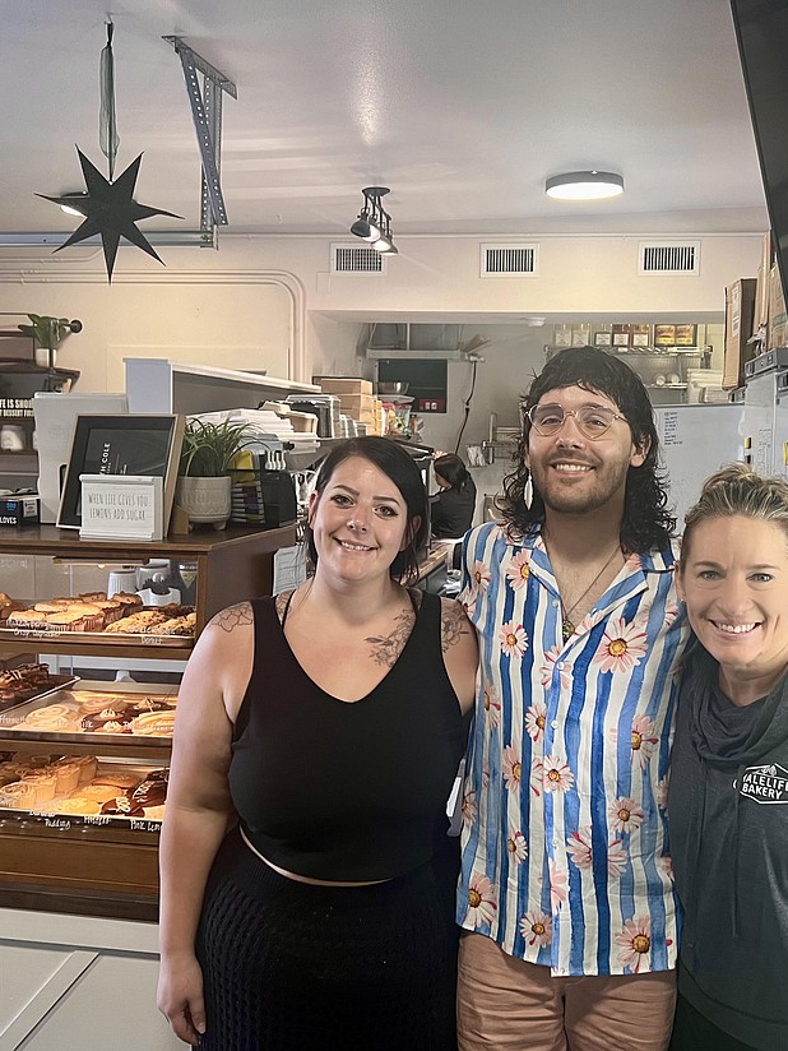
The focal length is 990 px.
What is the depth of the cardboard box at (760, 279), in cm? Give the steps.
Edge pixels: (767, 233), (758, 337)
Real size ≈ 36.0 cm
Size in the image = √((767 - 758)² + (337 - 233)²) = 104 px
Distance from the camera = focal length · real size / size in the image = 990 · 36.0 / 104 = 342.7 cm
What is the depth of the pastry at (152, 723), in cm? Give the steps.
Edge pixels: (129, 724), (174, 724)
Real size ≈ 12.7 cm
Size in the image = 174 - 129 = 45 px
Distance from the camera = focal length · real size / size in the image = 990 · 12.7 / 45 = 279.4 cm
